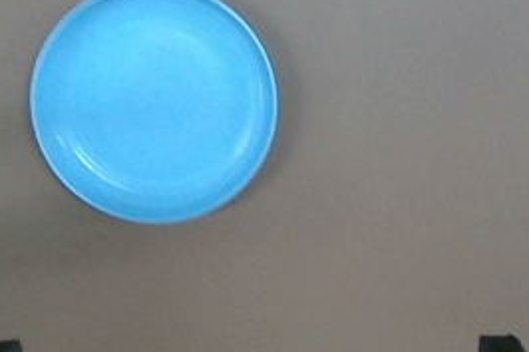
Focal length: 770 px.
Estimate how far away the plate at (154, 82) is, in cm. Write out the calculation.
Physical size ≈ 20.0 cm
Edges: (30, 103), (277, 103)
Size in pixels = 277 − 30 = 247 px
Distance = focal length × physical size ÷ size in pixels = 770 × 20.0 ÷ 247 = 62.3 cm
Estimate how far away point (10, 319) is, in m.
0.669
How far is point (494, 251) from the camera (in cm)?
68.8
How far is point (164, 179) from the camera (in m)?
0.651
